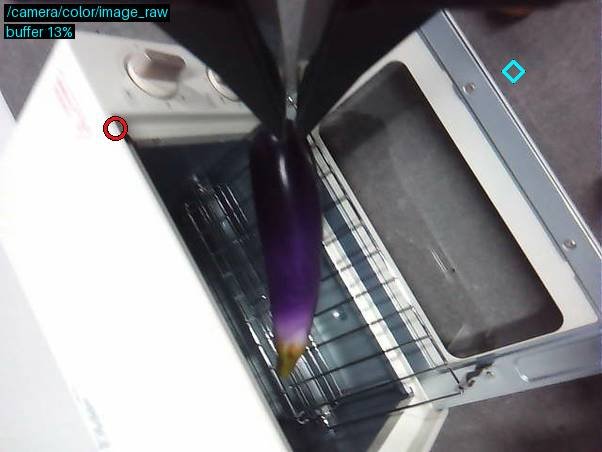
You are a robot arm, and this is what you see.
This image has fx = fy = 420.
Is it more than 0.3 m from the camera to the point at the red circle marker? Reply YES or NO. NO
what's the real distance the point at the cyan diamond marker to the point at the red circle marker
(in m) 0.271 m
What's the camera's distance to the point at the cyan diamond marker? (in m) 0.302 m
